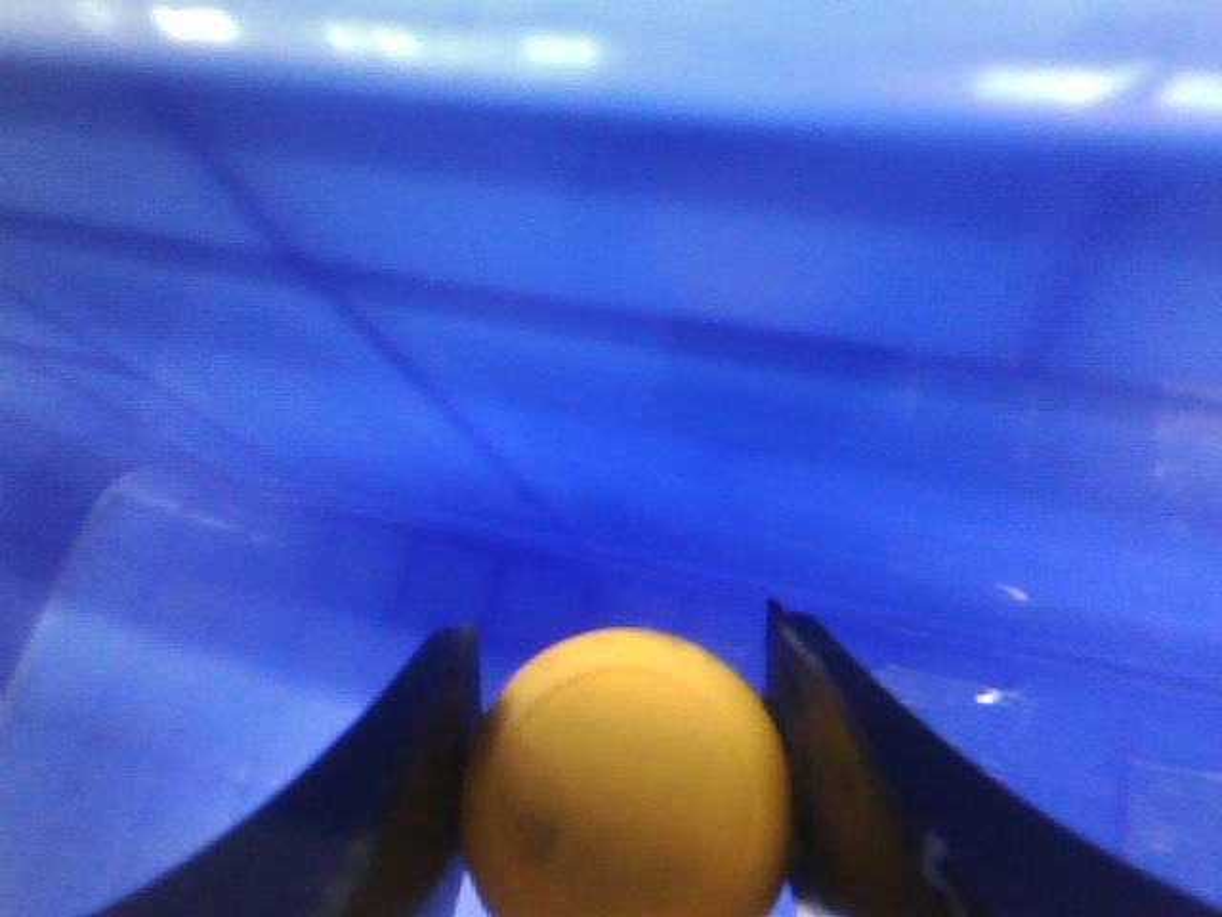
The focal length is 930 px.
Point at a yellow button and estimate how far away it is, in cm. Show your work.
Location: (625, 793)
Endpoints: (468, 772), (787, 772)
Size in the image = 787 - 468 = 319 px
Real size ≈ 3.4 cm
Depth = focal length × real size / size in the image = 930 × 3.4 / 319 = 9.9 cm
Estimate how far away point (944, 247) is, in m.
0.065
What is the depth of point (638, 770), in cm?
9.4
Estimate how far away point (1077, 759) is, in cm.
16.0
